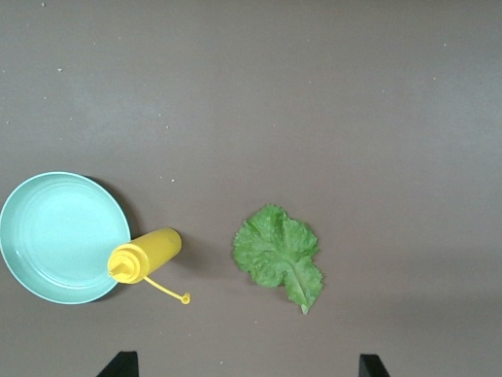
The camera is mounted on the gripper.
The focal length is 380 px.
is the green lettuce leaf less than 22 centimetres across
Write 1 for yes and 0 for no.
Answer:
1
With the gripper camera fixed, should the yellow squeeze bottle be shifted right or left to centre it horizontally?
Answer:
right
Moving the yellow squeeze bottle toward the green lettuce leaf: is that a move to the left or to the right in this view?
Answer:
right
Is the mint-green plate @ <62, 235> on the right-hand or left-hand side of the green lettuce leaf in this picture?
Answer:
left
